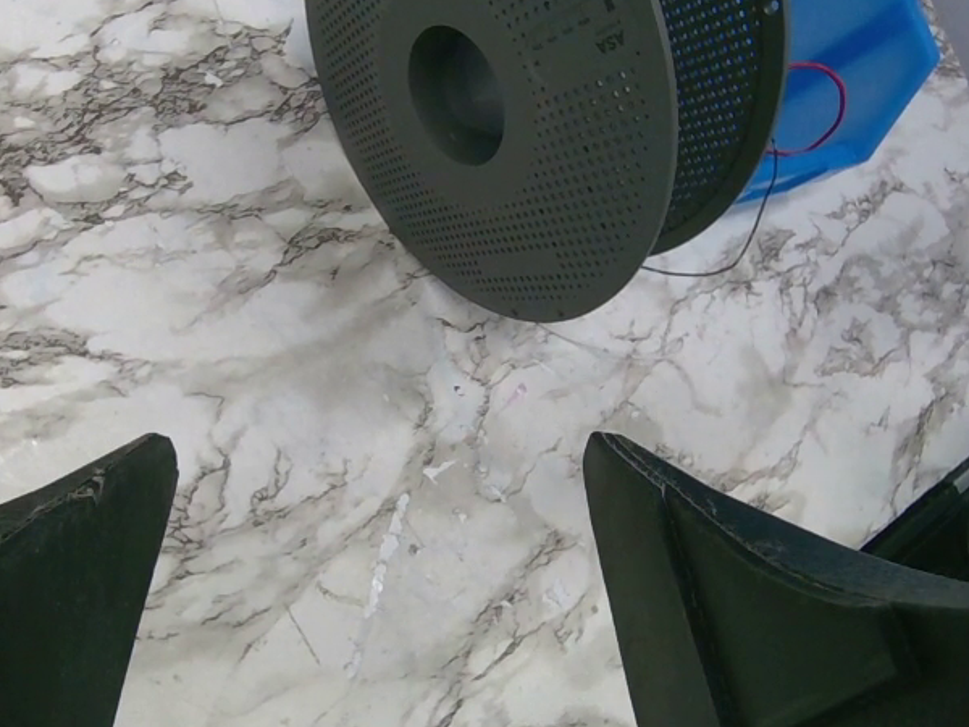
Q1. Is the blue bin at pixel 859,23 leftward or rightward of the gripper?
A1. right

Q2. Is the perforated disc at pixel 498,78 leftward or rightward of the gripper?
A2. right

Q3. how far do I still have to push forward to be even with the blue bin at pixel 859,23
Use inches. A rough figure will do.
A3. 13 inches

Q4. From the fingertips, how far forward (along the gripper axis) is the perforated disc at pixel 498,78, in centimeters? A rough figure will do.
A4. 16 centimeters

